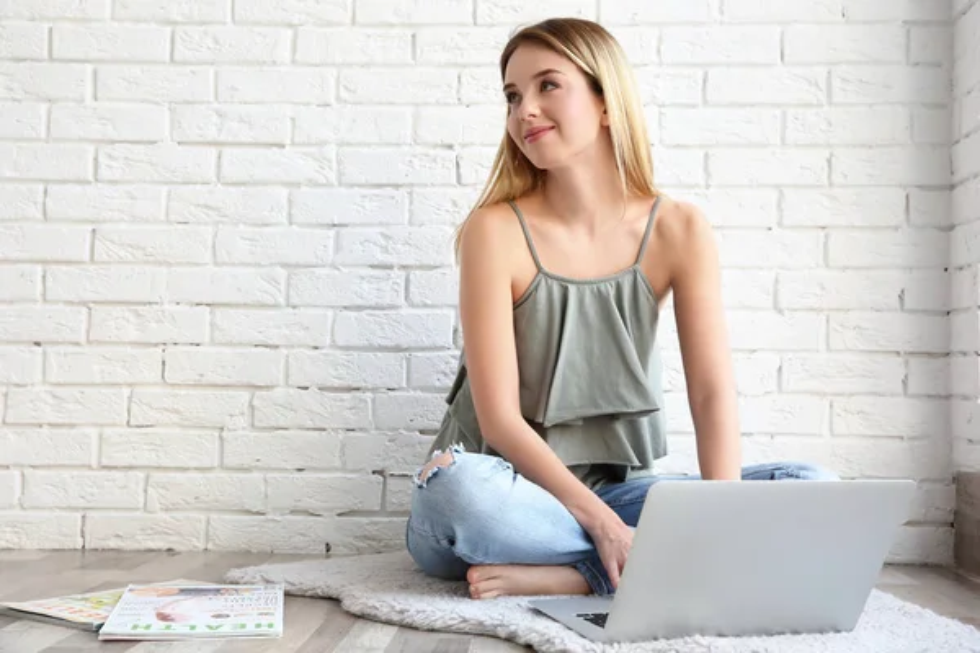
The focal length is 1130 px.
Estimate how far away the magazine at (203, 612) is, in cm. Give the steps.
Edge pixels: (109, 613), (284, 613)
Actual span ≈ 25.2 cm
Span in the image = 284 - 109 = 175 px
Depth = focal length * actual span / span in the image = 1130 * 25.2 / 175 = 162.7 cm
